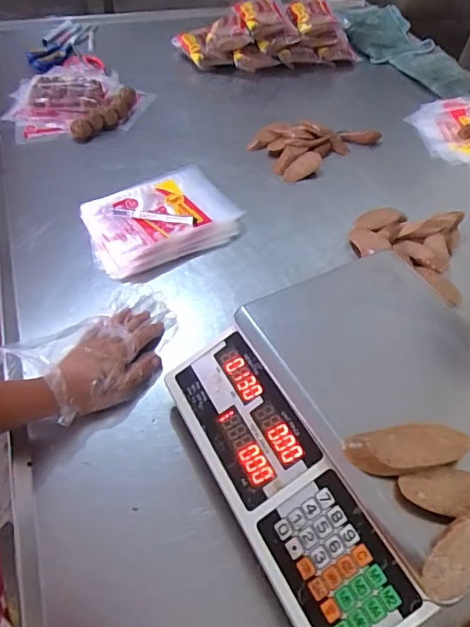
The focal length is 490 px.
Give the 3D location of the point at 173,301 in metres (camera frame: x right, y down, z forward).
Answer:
(-0.084, -0.018, 0.676)

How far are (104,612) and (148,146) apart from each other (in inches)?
28.36

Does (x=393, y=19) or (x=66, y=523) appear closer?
(x=66, y=523)

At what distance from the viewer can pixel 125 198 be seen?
30.46 inches

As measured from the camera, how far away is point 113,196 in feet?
2.530

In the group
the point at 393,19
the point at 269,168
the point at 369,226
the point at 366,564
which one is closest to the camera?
the point at 366,564

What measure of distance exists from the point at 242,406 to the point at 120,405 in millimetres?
155

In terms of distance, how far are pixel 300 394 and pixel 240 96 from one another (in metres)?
0.783

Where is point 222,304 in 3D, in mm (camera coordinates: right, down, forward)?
(-17, -14, 683)

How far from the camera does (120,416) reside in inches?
22.31

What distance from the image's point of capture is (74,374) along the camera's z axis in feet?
1.789

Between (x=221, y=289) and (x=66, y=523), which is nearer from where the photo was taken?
(x=66, y=523)

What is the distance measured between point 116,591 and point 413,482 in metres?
0.286

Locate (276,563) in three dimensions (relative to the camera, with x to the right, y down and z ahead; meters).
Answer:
(0.037, 0.221, 0.440)

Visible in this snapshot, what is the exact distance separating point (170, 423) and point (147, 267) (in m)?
0.246

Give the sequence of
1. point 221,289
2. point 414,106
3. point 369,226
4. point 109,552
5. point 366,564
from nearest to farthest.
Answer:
point 366,564
point 109,552
point 221,289
point 369,226
point 414,106

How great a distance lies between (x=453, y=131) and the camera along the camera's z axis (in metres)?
1.005

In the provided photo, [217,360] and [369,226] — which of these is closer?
[217,360]

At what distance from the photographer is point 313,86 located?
1134 mm

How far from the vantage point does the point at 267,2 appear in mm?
1077

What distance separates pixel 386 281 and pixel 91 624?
1.498 ft

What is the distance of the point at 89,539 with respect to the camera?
0.489 m

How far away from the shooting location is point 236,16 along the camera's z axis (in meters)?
1.081
